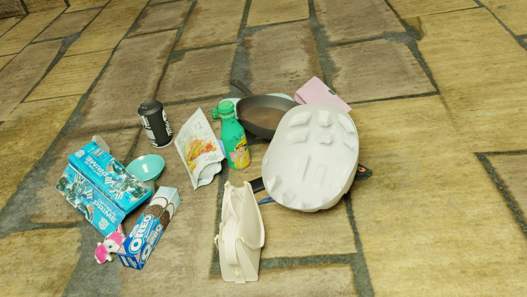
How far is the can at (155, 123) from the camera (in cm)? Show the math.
Edges: (147, 100), (164, 146)
Real span ~ 15.9 cm
Span in pixels = sqrt((164 - 147)**2 + (146 - 100)**2) = 49 px
Focal length ~ 420 px
Depth = focal length * real span / span in pixels = 420 * 15.9 / 49 = 136.3 cm
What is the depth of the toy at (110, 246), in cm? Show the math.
Edges: (95, 259), (124, 234)
Real span ~ 9.5 cm
Span in pixels = sqrt((124 - 95)**2 + (259 - 234)**2) = 38 px
Depth = focal length * real span / span in pixels = 420 * 9.5 / 38 = 105.0 cm
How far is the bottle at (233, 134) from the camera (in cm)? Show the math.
Edges: (225, 99), (240, 169)
Real span ~ 20.1 cm
Span in pixels = sqrt((240 - 225)**2 + (169 - 99)**2) = 72 px
Depth = focal length * real span / span in pixels = 420 * 20.1 / 72 = 117.2 cm
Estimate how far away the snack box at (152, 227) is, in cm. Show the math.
Edges: (173, 187), (126, 266)
Real span ~ 23.2 cm
Span in pixels = sqrt((173 - 126)**2 + (266 - 187)**2) = 92 px
Depth = focal length * real span / span in pixels = 420 * 23.2 / 92 = 105.9 cm
